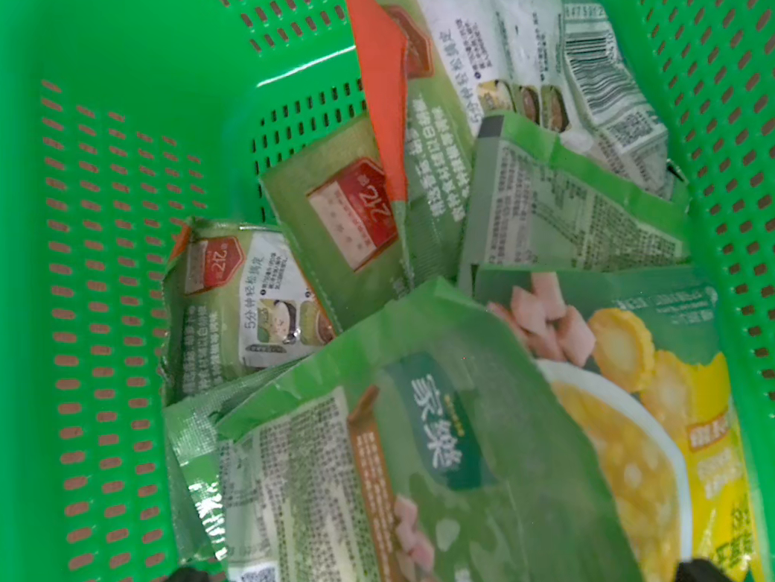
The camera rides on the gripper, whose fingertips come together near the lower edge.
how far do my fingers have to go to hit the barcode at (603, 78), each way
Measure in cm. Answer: right by 6 centimetres, up by 7 centimetres, forward by 14 centimetres
